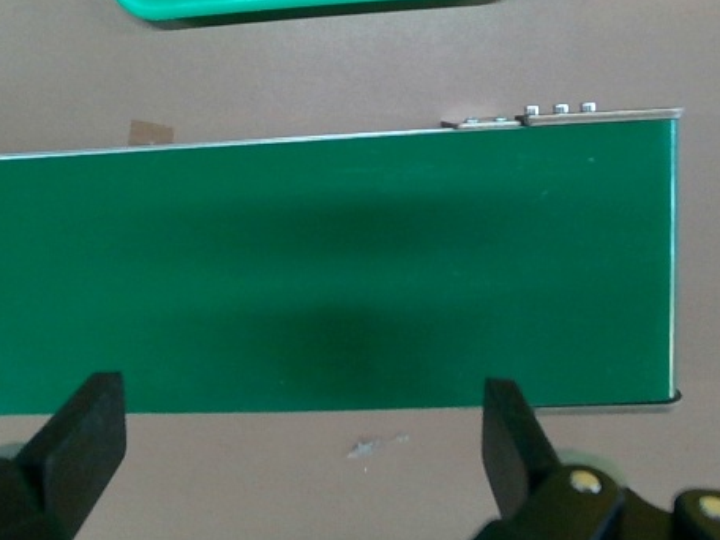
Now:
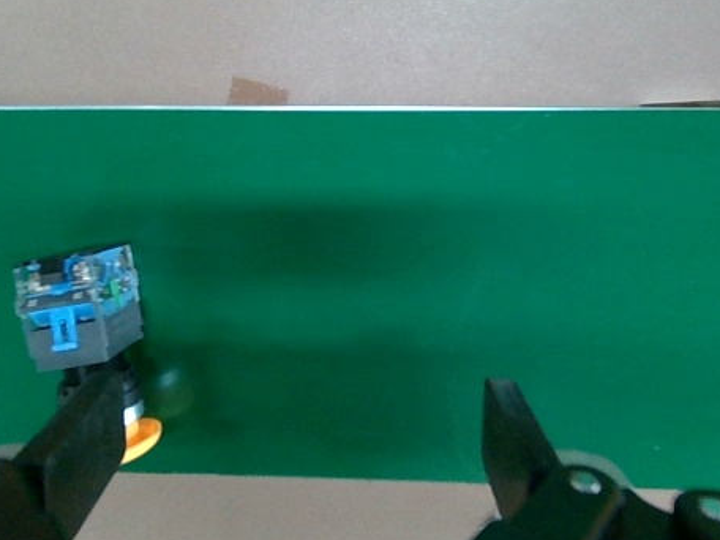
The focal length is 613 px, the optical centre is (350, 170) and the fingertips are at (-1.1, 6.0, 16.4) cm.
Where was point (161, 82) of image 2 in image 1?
[78, 127]
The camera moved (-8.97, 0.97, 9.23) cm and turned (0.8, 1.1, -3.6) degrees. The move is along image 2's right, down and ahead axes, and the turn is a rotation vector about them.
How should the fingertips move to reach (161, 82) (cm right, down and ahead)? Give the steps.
In image 1: (78, 127)
Lens distortion: small
Without the rotation = (78, 127) rotated by (-0.8, -1.1, 3.6) degrees = (67, 118)
Parallax in x = 67 - 161 = -94 px
Pixels from centre = 67 - 350 = -283 px
Depth = (focal length * move right - pixels from centre * move ahead) / parallax = (613 * (-8.97) - (-283) * 9.23) / (-94) = (-5498.61 - (-2612.09)) / (-94) = -2886.52 / (-94) = 30.7 cm
Right of the camera = (x - centre x) * depth / focal length = (161 - 350) * 30.7 / 613 = -9.5 cm
Down from the camera = (y - centre y) * depth / focal length = (82 - 170) * 30.7 / 613 = -4.4 cm
Offset = (right, down, depth) - fingertips = (-9.5, -4.4, 30.7) - (-1.1, 6.0, 16.4) = (-8.4, -10.4, 14.3) cm
Between the fingers? no
